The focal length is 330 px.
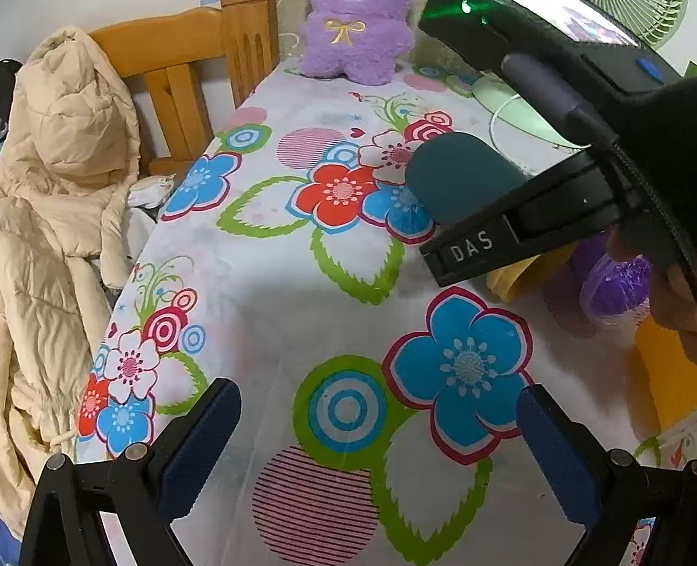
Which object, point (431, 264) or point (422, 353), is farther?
point (422, 353)

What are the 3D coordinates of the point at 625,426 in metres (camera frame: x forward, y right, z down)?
(0.136, 0.166, 0.088)

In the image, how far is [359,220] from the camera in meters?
0.220

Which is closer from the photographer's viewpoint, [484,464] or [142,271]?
[484,464]

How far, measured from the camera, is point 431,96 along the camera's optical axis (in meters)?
0.339

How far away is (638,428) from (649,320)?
0.070 meters

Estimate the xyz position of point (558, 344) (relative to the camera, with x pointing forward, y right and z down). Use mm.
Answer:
(169, 126, 37)

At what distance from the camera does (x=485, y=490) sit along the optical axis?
128 mm

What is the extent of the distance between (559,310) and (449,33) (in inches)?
6.83

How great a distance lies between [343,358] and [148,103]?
1.956 ft

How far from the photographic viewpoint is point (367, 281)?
19.4 cm

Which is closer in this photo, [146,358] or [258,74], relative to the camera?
[146,358]

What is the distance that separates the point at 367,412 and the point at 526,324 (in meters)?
0.107

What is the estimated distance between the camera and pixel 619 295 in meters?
0.175

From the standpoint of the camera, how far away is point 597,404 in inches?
5.75

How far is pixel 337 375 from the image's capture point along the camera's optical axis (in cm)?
16.2

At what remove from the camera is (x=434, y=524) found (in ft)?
0.393

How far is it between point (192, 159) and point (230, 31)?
27.2 cm

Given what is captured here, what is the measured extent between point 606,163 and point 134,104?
0.696 metres

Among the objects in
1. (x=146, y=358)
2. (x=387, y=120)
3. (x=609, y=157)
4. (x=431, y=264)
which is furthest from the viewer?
(x=387, y=120)

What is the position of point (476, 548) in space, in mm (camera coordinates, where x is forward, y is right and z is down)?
(111, 57, 126)

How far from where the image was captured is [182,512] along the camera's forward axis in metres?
0.064

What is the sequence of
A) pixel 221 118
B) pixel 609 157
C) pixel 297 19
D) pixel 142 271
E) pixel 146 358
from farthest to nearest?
pixel 221 118, pixel 297 19, pixel 142 271, pixel 146 358, pixel 609 157
